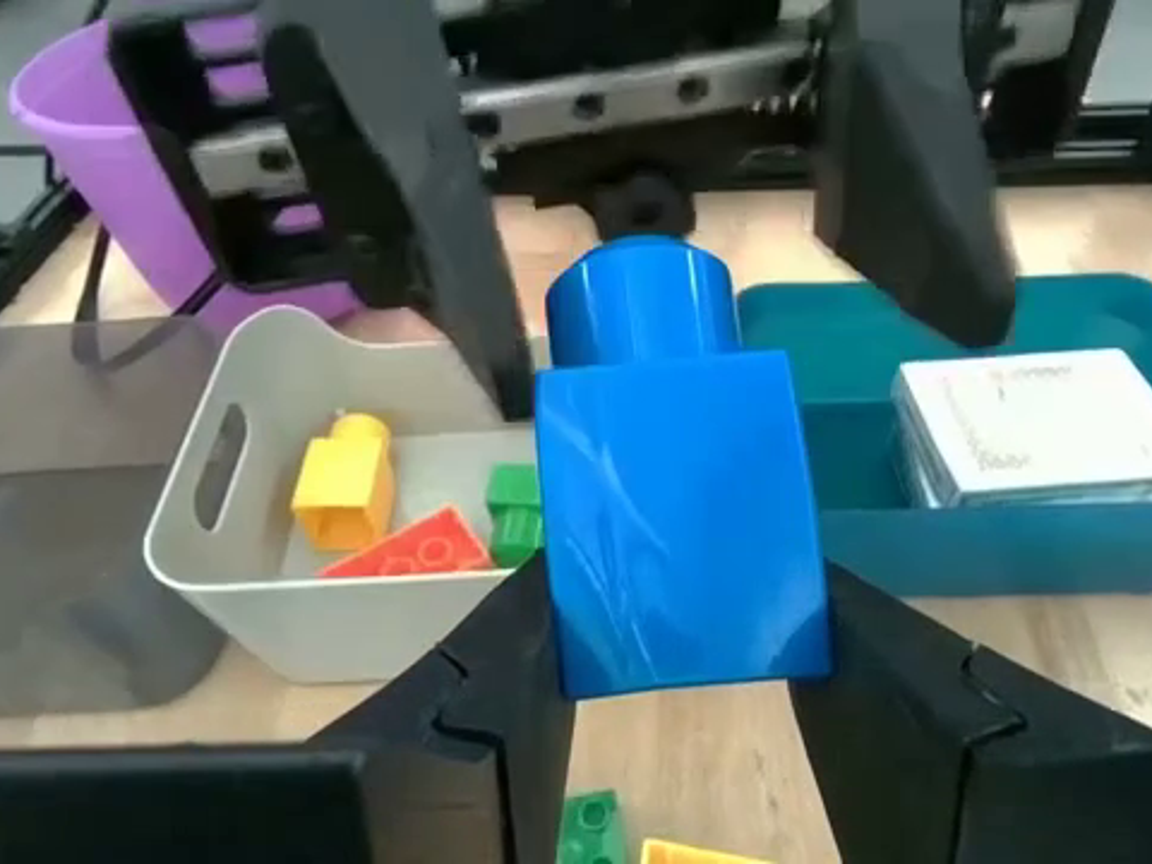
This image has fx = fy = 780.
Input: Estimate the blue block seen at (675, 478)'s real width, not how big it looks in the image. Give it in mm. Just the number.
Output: 31
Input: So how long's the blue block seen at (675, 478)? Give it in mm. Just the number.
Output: 54
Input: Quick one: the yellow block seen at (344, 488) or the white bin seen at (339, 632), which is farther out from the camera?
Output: yellow block
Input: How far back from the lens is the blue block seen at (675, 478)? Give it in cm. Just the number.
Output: 8.9
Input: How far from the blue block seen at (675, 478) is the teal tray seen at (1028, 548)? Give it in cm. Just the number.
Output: 23.9
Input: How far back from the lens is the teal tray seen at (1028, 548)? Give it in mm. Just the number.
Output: 276
